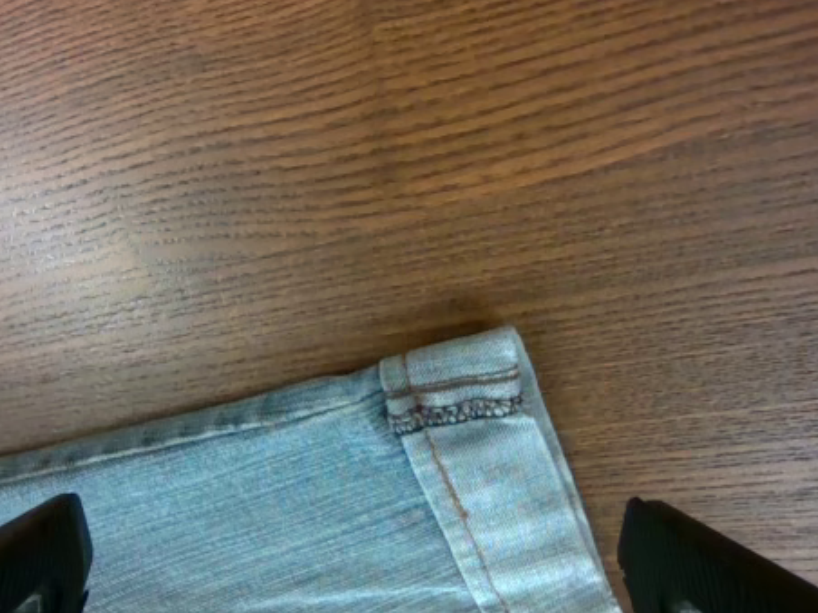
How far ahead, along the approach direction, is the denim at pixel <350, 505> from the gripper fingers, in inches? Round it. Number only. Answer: 2
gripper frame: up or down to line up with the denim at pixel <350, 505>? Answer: down
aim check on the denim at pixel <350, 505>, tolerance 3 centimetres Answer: Nope
